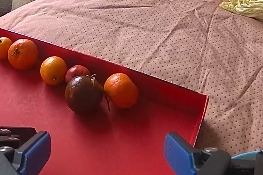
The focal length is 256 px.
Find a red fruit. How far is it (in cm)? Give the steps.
Location: (76, 72)
Edges: (65, 76), (87, 68)
Size in pixels = sqrt((87 - 65)^2 + (76 - 68)^2) = 23 px
Actual size ≈ 2.6 cm
Depth = focal length * actual size / size in pixels = 256 * 2.6 / 23 = 28.9 cm
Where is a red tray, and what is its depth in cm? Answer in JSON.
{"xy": [27, 109], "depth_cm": 28.1}
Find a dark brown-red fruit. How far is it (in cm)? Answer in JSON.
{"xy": [84, 94], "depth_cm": 25.7}
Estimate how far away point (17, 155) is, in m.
0.095
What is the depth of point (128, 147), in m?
0.242
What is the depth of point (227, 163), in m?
0.081
